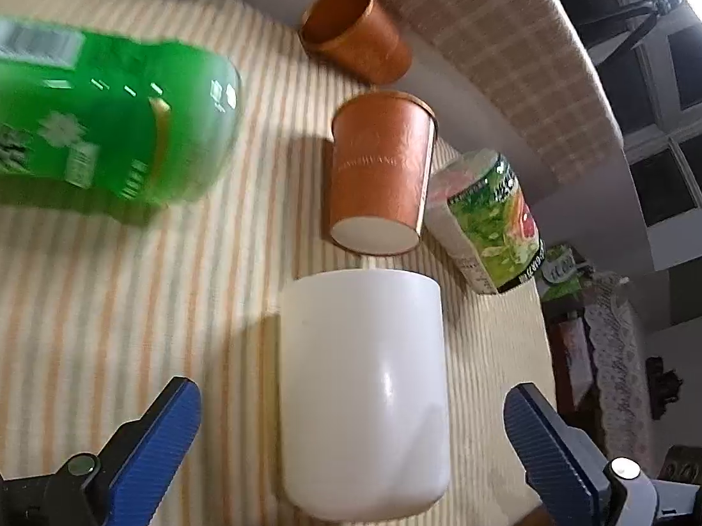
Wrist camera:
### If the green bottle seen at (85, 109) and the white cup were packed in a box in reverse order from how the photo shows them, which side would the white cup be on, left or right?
left

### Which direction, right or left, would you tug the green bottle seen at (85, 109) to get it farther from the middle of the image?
left

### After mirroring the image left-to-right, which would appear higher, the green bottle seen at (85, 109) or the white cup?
the green bottle

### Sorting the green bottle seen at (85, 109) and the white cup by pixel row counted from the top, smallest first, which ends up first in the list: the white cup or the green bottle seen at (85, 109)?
the green bottle

